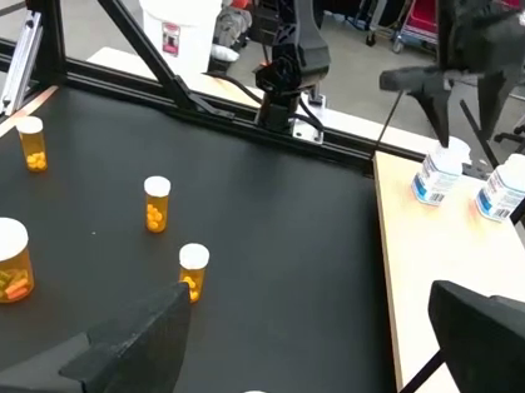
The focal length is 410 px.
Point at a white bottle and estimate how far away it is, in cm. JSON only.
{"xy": [500, 195], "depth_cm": 52.7}
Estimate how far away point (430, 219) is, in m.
0.521
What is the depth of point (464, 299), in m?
0.090
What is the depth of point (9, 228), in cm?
33.9
